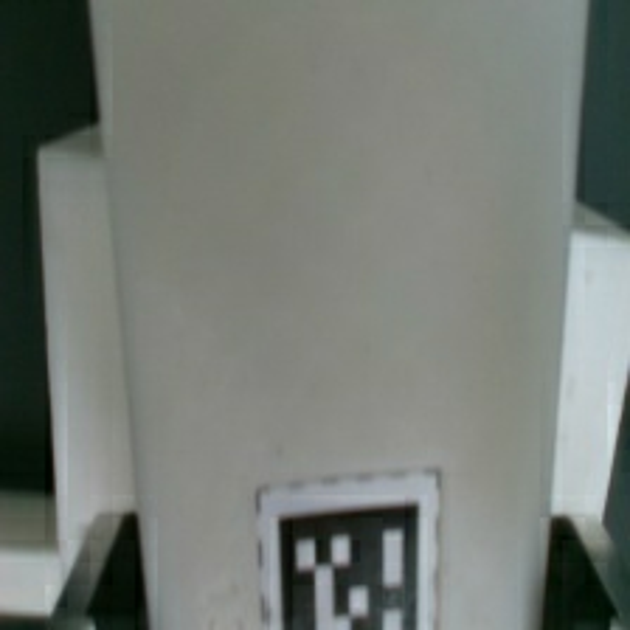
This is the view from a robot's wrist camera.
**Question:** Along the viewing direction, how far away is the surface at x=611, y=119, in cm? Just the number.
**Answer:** 21.8

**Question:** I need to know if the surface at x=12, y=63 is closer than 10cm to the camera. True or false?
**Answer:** false

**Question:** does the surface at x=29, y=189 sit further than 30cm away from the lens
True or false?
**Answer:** false

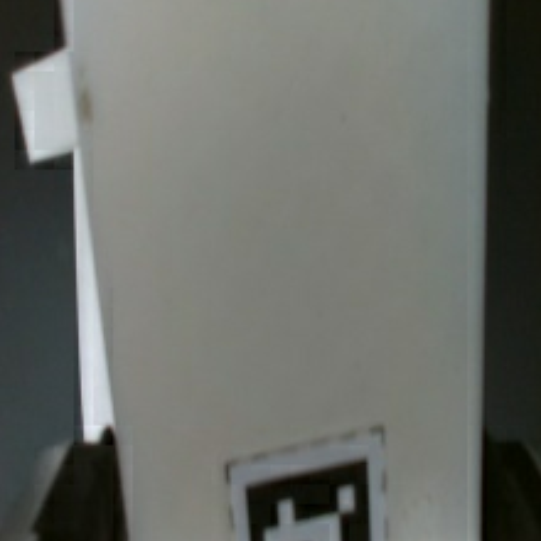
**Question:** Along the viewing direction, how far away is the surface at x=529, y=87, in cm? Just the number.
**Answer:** 21.1

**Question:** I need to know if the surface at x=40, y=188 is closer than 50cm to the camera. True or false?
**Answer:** true

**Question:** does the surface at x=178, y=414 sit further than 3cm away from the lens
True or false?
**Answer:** true

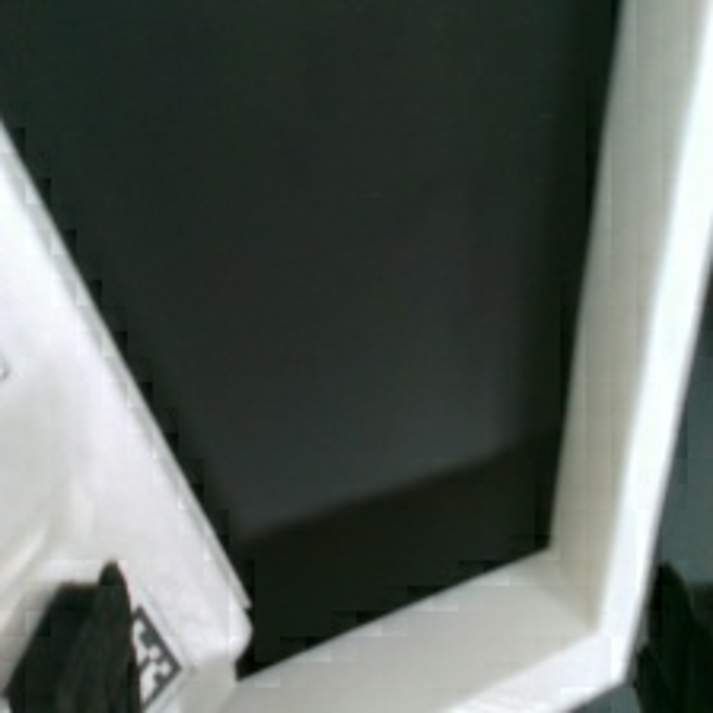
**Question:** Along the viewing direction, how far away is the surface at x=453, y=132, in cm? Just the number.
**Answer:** 15.8

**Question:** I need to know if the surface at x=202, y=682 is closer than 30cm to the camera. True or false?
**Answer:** true

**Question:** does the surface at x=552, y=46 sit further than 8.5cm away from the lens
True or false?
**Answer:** true

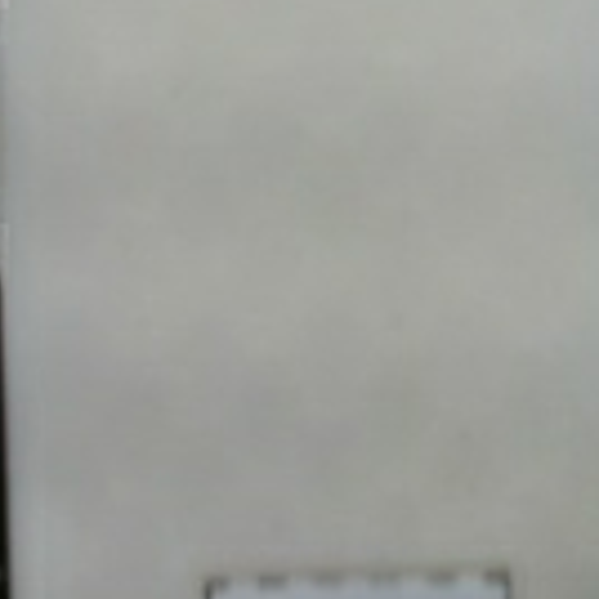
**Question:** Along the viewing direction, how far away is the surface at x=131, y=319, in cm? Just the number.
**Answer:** 5.1

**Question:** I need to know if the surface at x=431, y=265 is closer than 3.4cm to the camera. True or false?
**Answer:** false

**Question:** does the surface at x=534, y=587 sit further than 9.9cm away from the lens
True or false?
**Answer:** false

